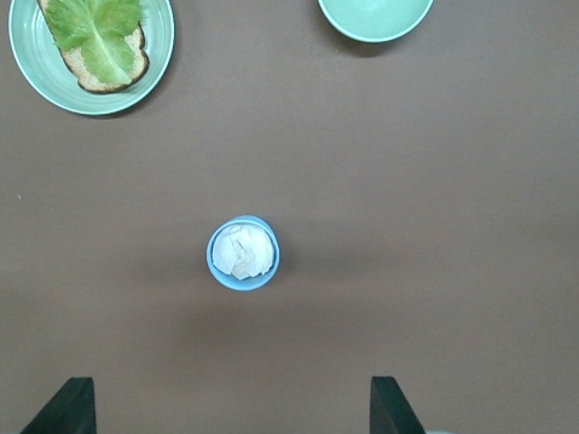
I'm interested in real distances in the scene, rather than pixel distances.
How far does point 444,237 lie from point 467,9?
28.2cm

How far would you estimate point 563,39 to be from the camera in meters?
0.582

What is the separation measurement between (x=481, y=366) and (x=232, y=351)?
0.336m

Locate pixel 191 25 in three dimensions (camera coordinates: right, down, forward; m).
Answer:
(-0.121, -0.235, 0.566)

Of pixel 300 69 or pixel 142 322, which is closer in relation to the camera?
pixel 300 69

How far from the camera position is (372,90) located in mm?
584

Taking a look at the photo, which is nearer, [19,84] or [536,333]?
[19,84]

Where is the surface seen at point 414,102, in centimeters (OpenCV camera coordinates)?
(15.4, -14.3, 58.8)

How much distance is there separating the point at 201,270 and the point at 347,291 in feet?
0.638

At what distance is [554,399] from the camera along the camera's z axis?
25.77 inches

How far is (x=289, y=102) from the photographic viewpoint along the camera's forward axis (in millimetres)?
584

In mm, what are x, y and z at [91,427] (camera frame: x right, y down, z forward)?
(-63, 67, 146)

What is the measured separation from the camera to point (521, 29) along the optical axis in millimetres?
579

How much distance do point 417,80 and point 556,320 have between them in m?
0.367

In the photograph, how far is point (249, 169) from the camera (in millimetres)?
595

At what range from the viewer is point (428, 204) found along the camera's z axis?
60.8cm

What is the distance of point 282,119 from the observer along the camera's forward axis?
58.7cm

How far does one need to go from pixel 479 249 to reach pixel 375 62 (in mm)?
274

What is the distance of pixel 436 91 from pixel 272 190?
238mm

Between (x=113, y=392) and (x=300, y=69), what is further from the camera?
(x=113, y=392)

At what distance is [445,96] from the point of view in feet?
1.930
